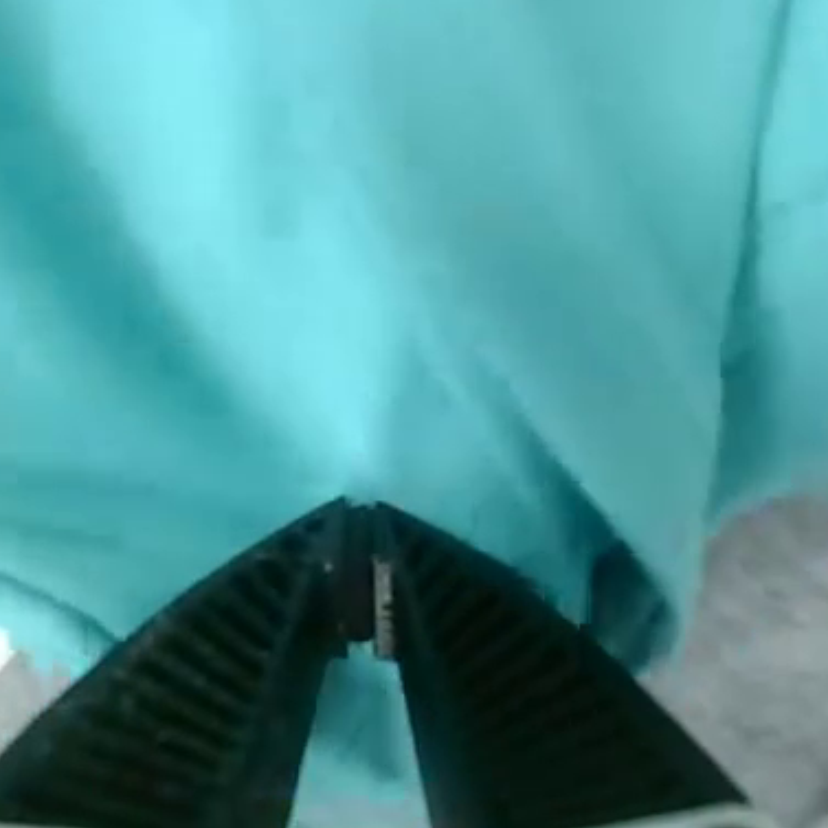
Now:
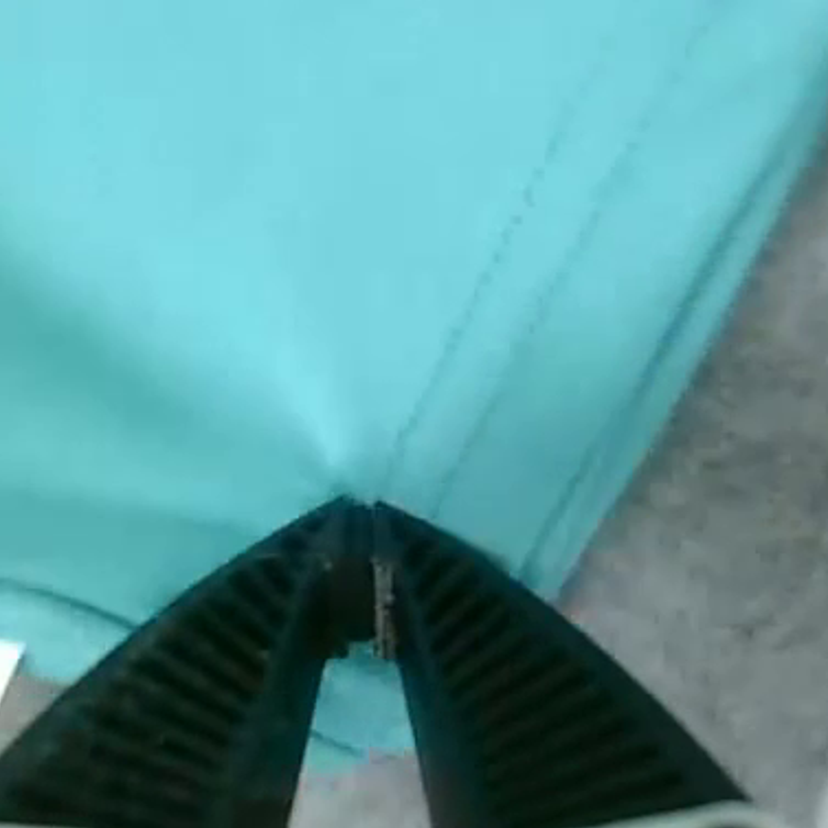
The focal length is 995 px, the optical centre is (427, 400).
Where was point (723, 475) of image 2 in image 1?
[779, 605]
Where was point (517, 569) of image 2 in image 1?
hidden
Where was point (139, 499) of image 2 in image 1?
[213, 510]
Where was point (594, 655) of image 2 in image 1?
on the gripper
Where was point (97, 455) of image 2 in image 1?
[183, 462]
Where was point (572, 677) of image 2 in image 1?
on the gripper
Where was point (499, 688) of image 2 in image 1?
on the gripper
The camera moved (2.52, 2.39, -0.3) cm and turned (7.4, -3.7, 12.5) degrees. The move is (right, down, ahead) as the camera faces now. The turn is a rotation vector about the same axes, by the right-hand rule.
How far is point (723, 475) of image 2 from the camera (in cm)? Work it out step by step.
In image 1: (779, 605)
Lens distortion: small
Corrected for the turn = (779, 605) rotated by (-7.4, 3.7, -12.5) degrees = (918, 655)
Parallax in x = 918 - 723 = 195 px
Pixels from centre = 918 - 427 = 491 px
Depth = (focal length * move right - pixels from centre * move ahead) / parallax = (995 * 2.52 - 491 * (-0.3)) / 195 = (2507.4 - (-147.3)) / 195 = 2654.7 / 195 = 13.6 cm
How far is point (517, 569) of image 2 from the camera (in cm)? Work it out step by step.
In image 1: hidden, so can't triangulate
Depth ≈ 13.9 cm
